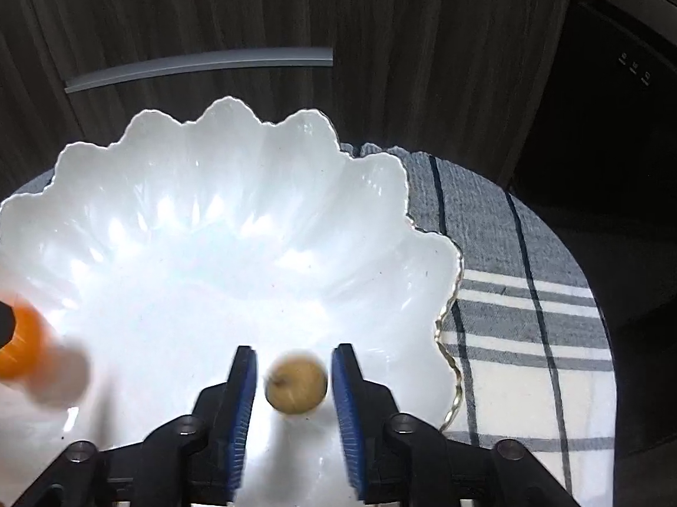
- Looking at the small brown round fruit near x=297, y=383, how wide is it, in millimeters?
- About 20 millimeters, judging by the image.
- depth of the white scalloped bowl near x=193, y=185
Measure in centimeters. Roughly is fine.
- It's 24 centimeters away.
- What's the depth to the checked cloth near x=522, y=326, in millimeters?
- I'd say 194 millimeters.
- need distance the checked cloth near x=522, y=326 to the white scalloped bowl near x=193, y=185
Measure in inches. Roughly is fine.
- Roughly 9 inches.
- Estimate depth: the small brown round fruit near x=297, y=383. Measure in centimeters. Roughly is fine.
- Approximately 11 centimeters.
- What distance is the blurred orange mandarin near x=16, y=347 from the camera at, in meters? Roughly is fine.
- Looks like 0.13 meters.
